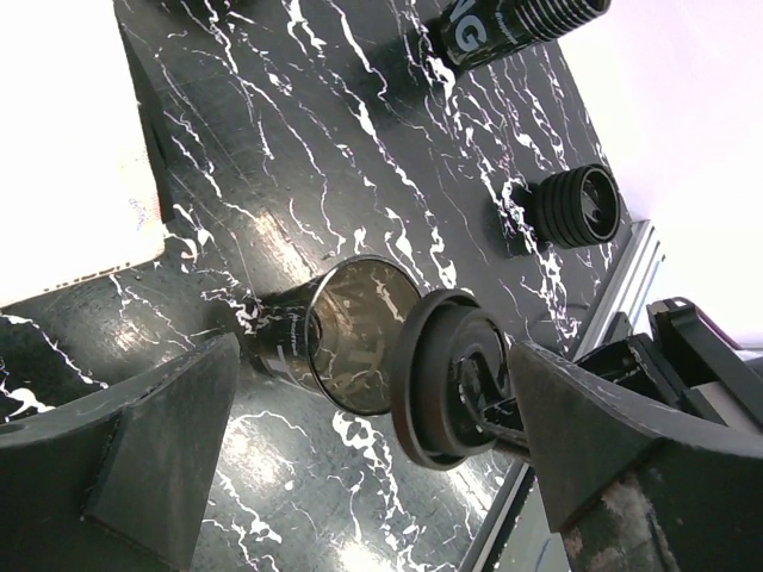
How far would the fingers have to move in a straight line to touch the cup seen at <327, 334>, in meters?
about 0.201 meters
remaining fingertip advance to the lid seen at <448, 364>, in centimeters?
about 2.7 centimeters
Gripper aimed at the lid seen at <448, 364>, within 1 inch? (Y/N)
N
